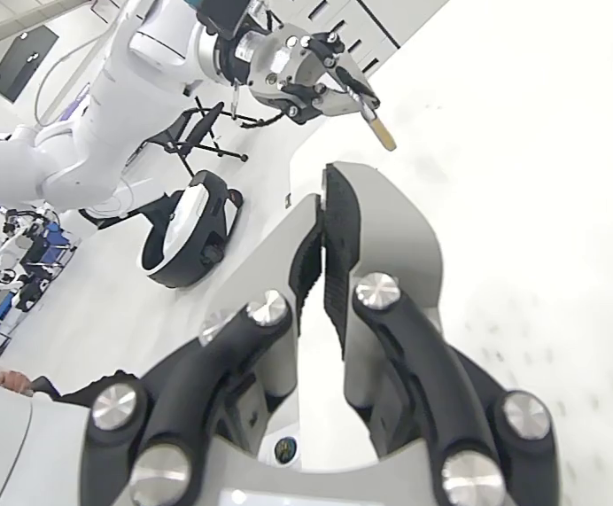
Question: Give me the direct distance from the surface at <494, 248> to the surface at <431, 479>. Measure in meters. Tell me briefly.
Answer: About 0.283 metres.

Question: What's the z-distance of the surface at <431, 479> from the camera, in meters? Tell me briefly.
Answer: It's roughly 0.068 metres from the lens.

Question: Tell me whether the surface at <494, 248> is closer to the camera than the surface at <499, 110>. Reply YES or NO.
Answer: YES

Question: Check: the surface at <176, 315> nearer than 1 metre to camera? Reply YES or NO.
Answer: NO

